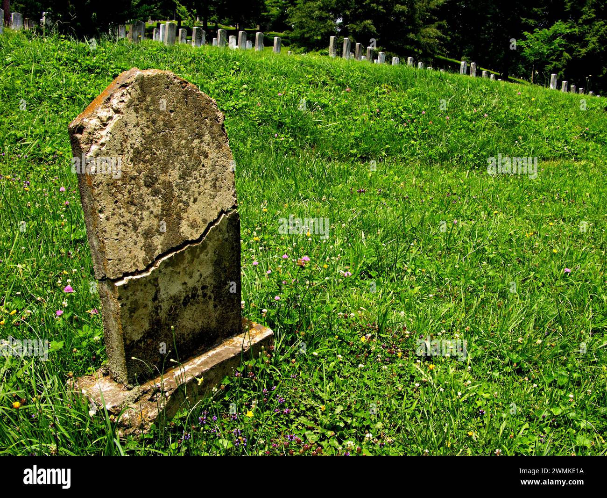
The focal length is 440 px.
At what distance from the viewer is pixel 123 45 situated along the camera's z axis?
8008mm

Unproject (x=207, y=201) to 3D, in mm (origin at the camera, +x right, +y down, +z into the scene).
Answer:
(-499, -248, 2287)

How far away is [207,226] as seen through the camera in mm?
2322

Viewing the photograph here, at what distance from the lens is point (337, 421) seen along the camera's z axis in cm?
233

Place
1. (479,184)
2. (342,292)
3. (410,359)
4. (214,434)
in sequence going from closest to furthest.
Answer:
(214,434), (410,359), (342,292), (479,184)

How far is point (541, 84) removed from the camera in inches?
706

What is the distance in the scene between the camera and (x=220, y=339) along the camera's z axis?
255 cm

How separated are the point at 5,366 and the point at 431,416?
2.23 meters

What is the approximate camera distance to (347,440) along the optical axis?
2.27 metres

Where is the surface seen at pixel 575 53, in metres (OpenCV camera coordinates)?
(16.81, -12.07, 27.12)

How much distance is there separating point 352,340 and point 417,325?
1.64ft

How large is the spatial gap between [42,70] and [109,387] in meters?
6.75

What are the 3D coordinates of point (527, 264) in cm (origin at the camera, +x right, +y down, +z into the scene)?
(203, 14, 399)

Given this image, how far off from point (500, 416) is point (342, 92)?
7.10 metres

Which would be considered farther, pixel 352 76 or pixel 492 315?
pixel 352 76

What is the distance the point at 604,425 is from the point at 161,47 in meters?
8.59

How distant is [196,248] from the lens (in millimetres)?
2283

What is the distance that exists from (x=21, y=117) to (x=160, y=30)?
4.07 metres

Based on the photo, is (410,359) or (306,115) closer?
(410,359)

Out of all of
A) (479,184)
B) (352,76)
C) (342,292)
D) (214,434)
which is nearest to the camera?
(214,434)

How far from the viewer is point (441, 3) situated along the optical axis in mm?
22469

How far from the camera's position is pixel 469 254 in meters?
4.16

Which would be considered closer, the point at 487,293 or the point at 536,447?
the point at 536,447
